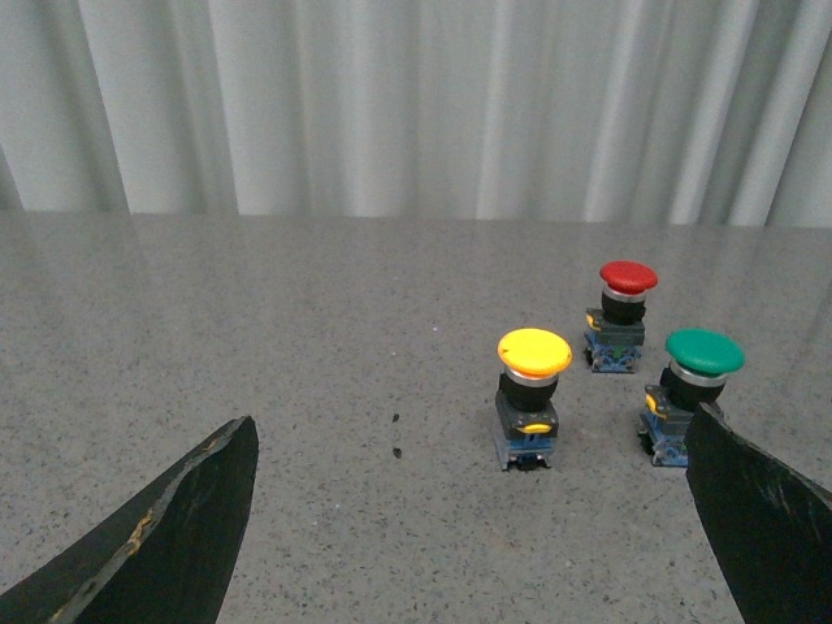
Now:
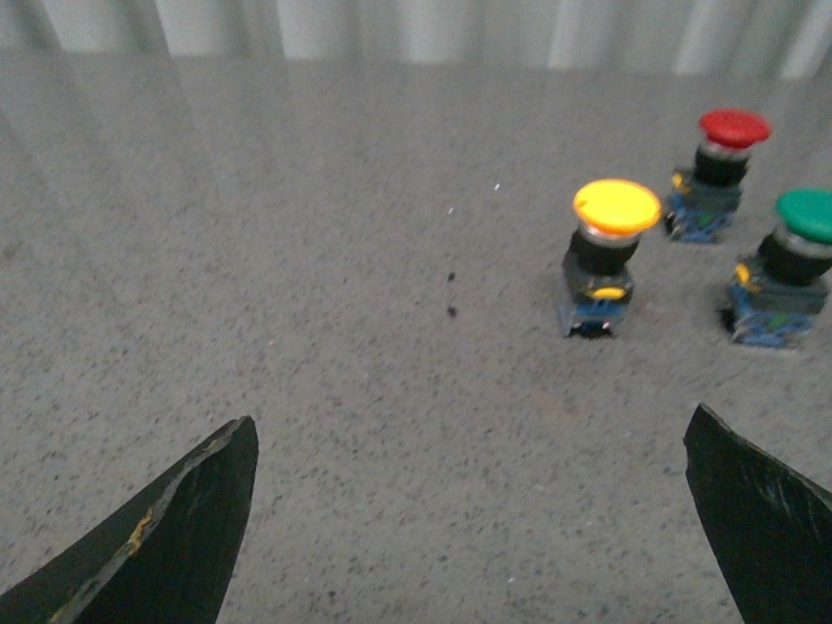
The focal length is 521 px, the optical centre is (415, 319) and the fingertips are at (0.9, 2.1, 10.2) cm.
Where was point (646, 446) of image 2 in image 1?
[585, 575]
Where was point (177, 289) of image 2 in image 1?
[125, 444]
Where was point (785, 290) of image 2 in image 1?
[688, 416]
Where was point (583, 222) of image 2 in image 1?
[507, 367]
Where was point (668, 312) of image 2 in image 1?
[595, 440]
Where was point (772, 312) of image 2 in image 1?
[681, 436]
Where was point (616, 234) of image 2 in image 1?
[536, 376]
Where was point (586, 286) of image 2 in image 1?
[516, 423]
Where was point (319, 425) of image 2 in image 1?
[267, 580]
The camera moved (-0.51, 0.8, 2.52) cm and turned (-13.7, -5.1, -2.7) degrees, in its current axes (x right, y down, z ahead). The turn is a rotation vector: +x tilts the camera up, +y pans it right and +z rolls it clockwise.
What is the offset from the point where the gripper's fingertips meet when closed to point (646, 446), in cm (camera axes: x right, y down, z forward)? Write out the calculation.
In image 1: (585, 575)
Lens distortion: small
Corrected for the turn = (585, 575) rotated by (13.7, 5.1, 2.7) degrees = (612, 448)
Parallax in x = 612 - 646 = -34 px
Pixels from centre = 612 - 415 = 197 px
Depth = (focal length × move right - pixels from centre × move ahead) / parallax = (521 × (-0.51) - 197 × 2.52) / (-34) = (-265.71 - 496.44) / (-34) = -762.15 / (-34) = 22.4 cm
Right of the camera = (x - centre x) × depth / focal length = (646 - 415) × 22.4 / 521 = 9.9 cm
Down from the camera = (y - centre y) × depth / focal length = (446 - 319) × 22.4 / 521 = 5.5 cm
From the fingertips = (right, down, depth) - fingertips = (9.9, 5.5, 22.4) - (0.9, 2.1, 10.2) = (9.0, 3.4, 12.2) cm
Between the fingers? no
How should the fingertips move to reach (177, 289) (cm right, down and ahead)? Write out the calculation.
In image 1: (125, 444)
Lens distortion: small, but the shift is too small to rely on once the turn is undone
Depth ≈ 31.1 cm
Right of the camera = (x - centre x) × depth / focal length = (177 - 415) × 31.1 / 521 = -14.2 cm
Down from the camera = (y - centre y) × depth / focal length = (289 - 319) × 31.1 / 521 = -1.8 cm
From the fingertips = (right, down, depth) - fingertips = (-14.2, -1.8, 31.1) - (0.9, 2.1, 10.2) = (-15.1, -3.9, 20.9) cm
Between the fingers? no
